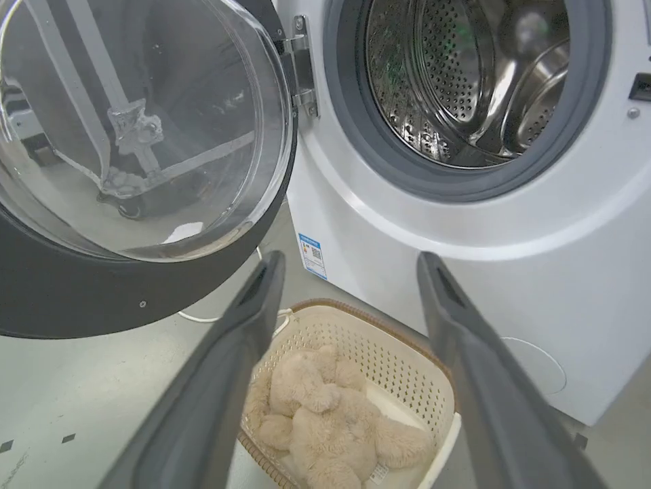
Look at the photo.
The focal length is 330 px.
how far away is the spot at (482, 190) from the camera in this shot
Approx. 400 mm
From where this photo was taken, how far away is the drum at pixel (444, 89)?
Approx. 718 mm
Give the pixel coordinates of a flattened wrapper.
Not in this picture
How far is the spot at (137, 380) away from the spot at (290, 21)?
Approx. 697 mm
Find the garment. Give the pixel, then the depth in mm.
No garment in view
